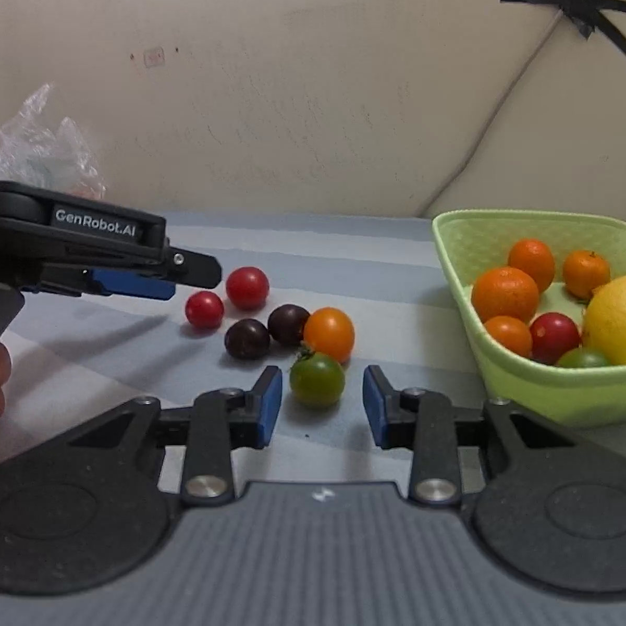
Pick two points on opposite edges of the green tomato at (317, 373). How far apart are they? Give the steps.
Actual size ~ 2.5 cm
Edges: (317, 353), (317, 407)
Apparent size = 407 - 353 = 54 px
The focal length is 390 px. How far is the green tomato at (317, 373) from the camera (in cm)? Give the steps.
Distance = focal length * actual size / apparent size = 390 * 2.5 / 54 = 18.1 cm
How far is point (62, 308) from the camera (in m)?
0.284
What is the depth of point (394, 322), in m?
0.239
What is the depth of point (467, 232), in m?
0.258
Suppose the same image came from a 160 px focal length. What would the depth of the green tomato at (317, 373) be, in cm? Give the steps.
Distance = focal length * actual size / apparent size = 160 * 2.5 / 54 = 7.4 cm
